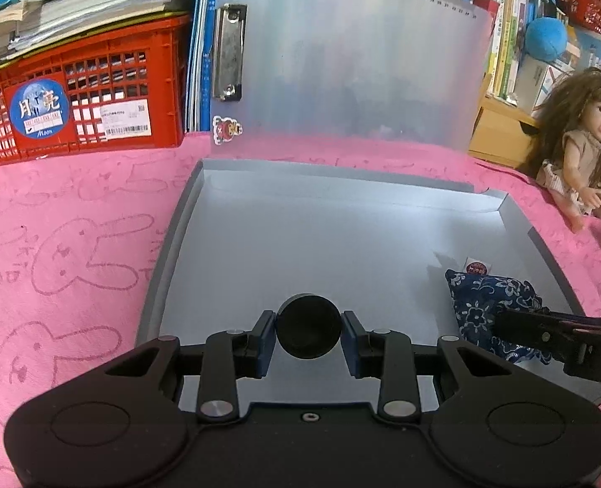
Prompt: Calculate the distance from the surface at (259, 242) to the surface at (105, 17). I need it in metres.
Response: 0.260 m.

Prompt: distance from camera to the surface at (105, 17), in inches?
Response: 7.4 in.

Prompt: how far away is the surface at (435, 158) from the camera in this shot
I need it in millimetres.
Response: 346 mm.

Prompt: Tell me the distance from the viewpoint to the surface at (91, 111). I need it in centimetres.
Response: 26.9 cm.

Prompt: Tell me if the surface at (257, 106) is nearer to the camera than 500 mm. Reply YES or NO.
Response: YES.

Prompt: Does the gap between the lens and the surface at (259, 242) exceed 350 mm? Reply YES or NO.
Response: NO.

